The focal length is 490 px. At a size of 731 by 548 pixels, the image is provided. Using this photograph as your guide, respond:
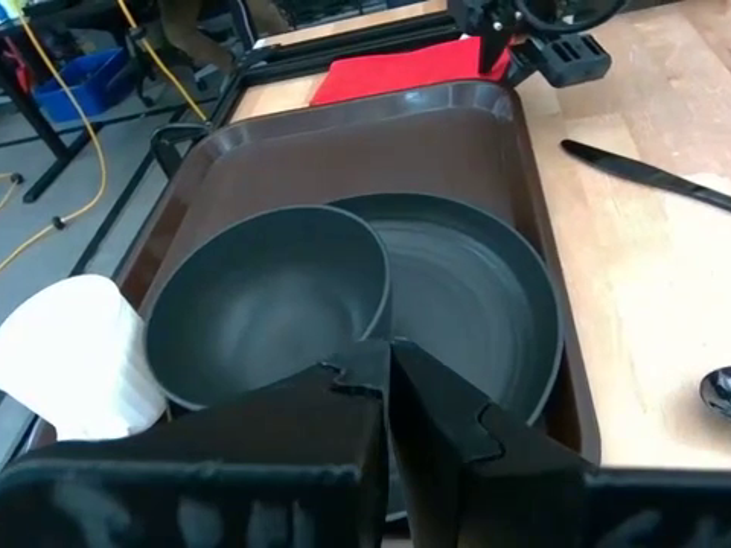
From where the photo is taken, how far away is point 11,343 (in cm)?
27.5

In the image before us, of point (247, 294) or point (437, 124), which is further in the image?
point (437, 124)

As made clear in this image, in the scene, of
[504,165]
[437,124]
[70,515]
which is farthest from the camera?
[437,124]

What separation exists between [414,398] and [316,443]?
0.037 meters

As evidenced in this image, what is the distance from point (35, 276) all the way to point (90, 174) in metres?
0.688

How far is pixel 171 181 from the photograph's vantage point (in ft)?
1.660

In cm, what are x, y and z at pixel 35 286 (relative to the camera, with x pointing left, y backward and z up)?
(126.2, -178.0, -5.0)

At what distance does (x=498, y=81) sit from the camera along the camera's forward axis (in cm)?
49.1

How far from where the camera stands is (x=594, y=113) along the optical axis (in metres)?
0.464

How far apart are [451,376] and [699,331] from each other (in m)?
0.279

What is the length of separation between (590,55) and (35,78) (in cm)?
308.1

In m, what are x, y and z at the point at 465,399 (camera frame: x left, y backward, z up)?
(-0.015, -0.077, -0.019)

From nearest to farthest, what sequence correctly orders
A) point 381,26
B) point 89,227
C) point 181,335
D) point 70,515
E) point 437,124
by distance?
point 70,515
point 181,335
point 437,124
point 381,26
point 89,227

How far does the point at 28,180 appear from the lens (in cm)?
237.1

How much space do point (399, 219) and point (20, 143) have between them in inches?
124.15

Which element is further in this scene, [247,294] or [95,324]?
[247,294]

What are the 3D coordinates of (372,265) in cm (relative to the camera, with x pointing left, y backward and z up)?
(-0.3, -29.9, 0.5)

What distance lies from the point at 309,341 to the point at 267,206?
190 mm

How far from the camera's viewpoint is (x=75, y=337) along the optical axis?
0.893ft

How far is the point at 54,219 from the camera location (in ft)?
6.712

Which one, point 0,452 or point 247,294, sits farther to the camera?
point 0,452

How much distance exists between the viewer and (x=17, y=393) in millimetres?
253

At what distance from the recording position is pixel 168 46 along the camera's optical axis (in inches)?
85.05
